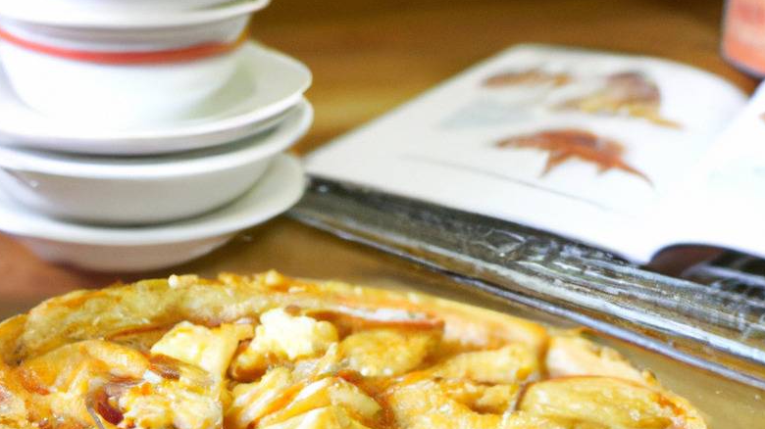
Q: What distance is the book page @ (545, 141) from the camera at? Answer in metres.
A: 0.771 meters
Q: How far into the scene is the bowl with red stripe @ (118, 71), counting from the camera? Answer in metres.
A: 0.621 meters
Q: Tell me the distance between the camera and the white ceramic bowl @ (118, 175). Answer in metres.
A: 0.609 meters
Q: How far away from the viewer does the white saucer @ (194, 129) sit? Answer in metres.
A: 0.616 meters
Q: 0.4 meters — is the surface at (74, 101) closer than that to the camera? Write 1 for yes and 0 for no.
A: 0
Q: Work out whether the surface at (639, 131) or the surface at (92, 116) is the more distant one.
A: the surface at (639, 131)
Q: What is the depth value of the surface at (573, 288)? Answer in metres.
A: 0.642 meters
